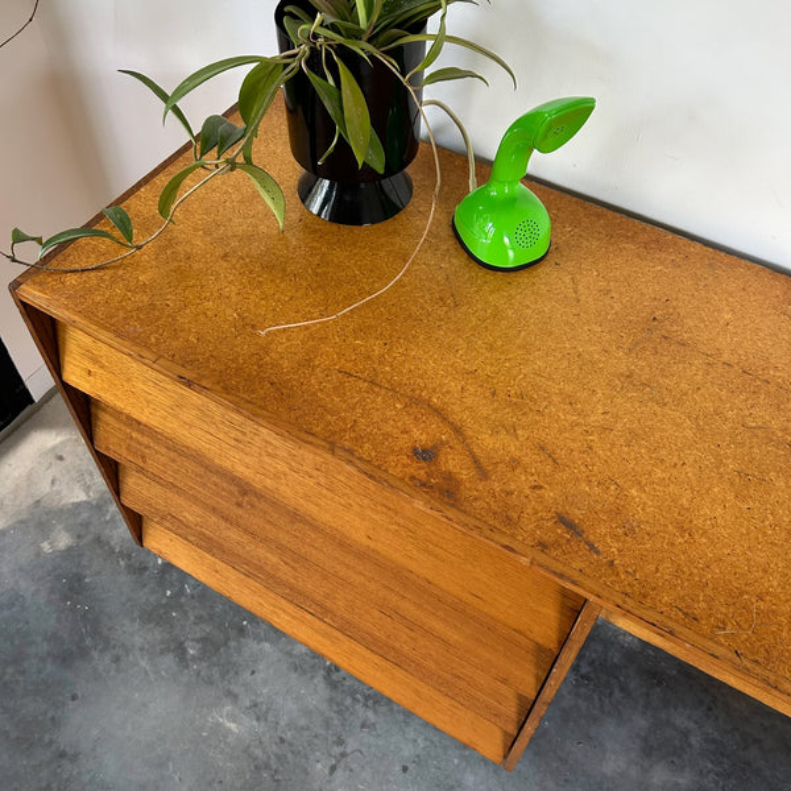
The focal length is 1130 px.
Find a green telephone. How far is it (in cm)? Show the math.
Position in the image: (505, 195)
Edges: (481, 265), (560, 99)
Apparent size = sqrt((560 - 481)^2 + (265 - 99)^2) = 184 px
Actual size: about 19.0 cm
Distance = focal length * actual size / apparent size = 1130 * 19.0 / 184 = 116.7 cm
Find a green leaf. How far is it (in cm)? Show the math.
Position in the image: (458, 44)
Edges: (382, 46), (516, 75)
Apparent size = sqrt((516 - 382)^2 + (75 - 46)^2) = 137 px
Actual size: about 13.5 cm
Distance = focal length * actual size / apparent size = 1130 * 13.5 / 137 = 111.4 cm
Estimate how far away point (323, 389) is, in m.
1.083
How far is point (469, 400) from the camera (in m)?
1.083
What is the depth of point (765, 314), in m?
1.169
